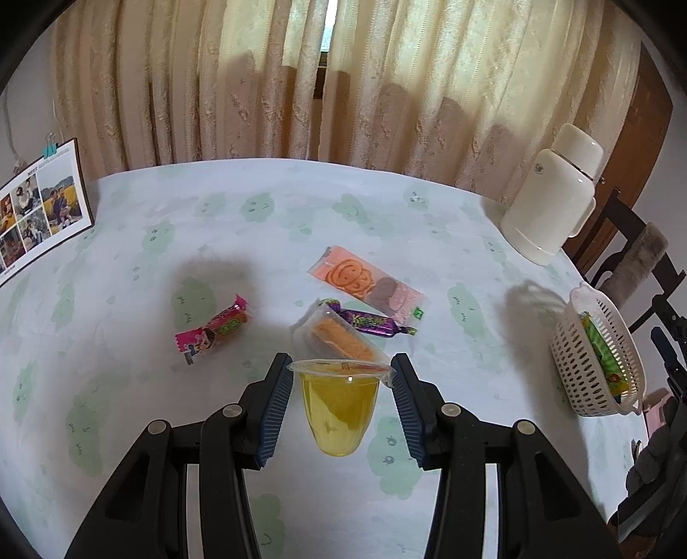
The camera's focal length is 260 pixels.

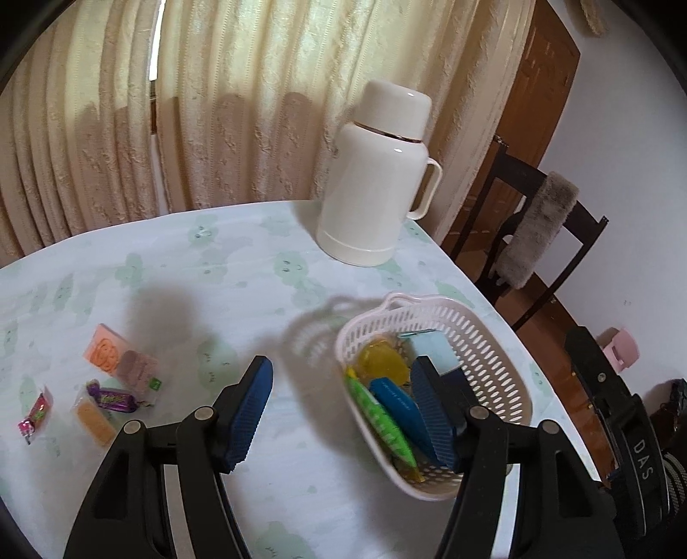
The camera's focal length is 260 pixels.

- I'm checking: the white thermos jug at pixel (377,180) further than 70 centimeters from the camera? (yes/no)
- no
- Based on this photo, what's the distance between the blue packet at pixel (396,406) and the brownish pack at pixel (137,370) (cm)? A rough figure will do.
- about 24 centimeters
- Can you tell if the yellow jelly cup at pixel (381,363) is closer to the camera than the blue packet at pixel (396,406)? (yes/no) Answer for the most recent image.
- no
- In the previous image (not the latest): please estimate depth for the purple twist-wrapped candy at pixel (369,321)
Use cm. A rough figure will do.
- about 23 centimeters
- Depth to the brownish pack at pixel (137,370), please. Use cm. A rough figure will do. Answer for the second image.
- about 19 centimeters
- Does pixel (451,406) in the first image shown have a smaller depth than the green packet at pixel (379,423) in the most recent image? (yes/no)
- yes
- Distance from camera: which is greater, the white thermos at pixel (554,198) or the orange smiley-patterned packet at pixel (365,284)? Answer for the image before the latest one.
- the white thermos
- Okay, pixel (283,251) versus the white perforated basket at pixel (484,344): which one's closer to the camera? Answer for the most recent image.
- the white perforated basket at pixel (484,344)
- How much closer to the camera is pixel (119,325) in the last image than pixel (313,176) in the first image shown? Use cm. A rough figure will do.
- 14 centimeters
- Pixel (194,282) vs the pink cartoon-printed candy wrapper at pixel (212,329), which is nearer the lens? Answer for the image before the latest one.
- the pink cartoon-printed candy wrapper at pixel (212,329)
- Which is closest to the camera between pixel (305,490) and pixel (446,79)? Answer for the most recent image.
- pixel (305,490)
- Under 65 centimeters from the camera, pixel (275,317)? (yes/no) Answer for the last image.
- yes
